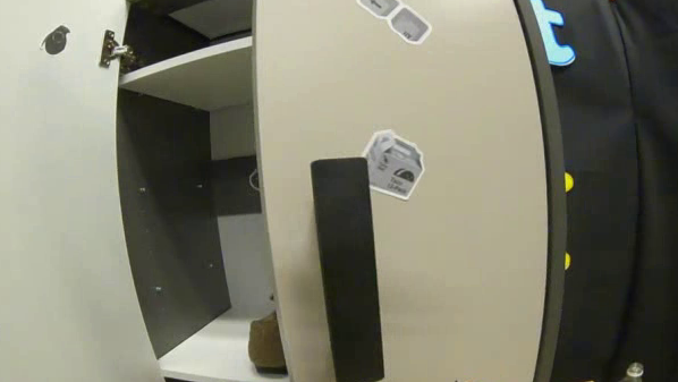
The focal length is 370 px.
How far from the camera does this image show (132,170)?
17.41 inches

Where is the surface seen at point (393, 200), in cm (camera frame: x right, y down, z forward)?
(4.1, 0.7, 26.6)

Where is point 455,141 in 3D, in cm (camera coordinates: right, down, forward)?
(9.4, -4.8, 28.3)

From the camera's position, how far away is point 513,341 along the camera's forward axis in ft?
0.978

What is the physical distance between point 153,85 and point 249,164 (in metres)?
0.264

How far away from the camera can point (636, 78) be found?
0.898m

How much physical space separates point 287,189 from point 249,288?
0.501 meters

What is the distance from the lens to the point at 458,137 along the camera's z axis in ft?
0.930

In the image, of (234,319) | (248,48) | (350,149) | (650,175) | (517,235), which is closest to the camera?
(350,149)

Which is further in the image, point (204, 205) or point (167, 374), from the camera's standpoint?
point (204, 205)

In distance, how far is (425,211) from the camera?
273 millimetres

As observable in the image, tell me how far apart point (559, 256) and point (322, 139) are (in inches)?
10.16

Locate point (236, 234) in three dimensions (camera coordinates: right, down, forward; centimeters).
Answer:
(-19.7, 9.0, 67.2)

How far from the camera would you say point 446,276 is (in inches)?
10.92

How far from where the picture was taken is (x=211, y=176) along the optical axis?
667 millimetres

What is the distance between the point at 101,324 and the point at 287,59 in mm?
369

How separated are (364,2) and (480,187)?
20.1cm

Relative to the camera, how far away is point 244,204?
669mm

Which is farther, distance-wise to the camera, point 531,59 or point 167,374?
point 167,374

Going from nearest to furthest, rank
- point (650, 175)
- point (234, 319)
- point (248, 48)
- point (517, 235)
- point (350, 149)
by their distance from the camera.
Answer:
point (350, 149) < point (517, 235) < point (248, 48) < point (234, 319) < point (650, 175)

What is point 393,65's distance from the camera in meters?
0.269

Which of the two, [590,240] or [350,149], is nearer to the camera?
[350,149]

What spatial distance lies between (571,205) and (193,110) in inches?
40.95
